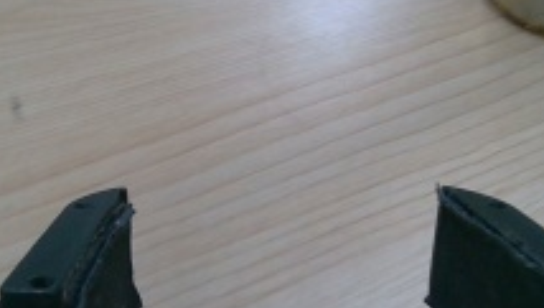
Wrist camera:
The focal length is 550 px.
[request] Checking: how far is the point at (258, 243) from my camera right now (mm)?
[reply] Along the camera's viewing axis, the point at (258, 243) is 176 millimetres out.
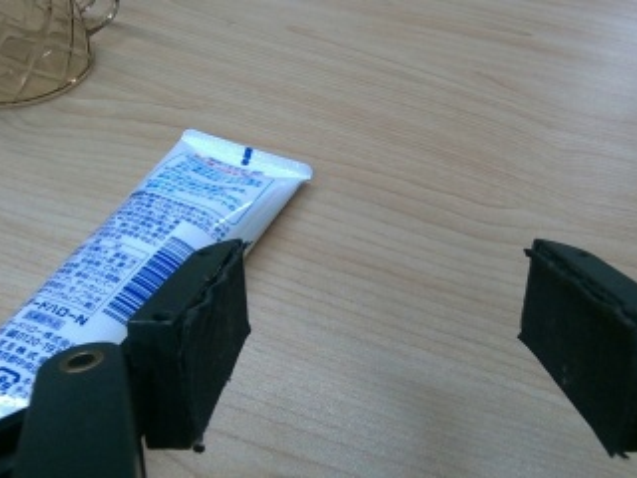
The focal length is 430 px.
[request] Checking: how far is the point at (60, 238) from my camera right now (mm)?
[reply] Along the camera's viewing axis, the point at (60, 238) is 173 millimetres out.
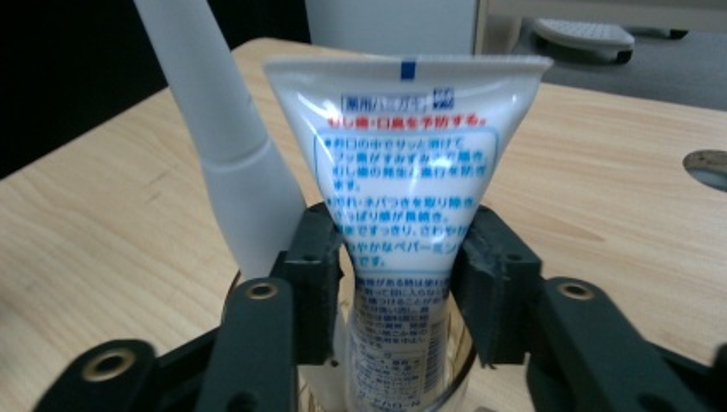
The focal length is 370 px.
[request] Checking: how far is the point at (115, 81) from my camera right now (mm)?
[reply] Along the camera's viewing axis, the point at (115, 81) is 1033 millimetres out.
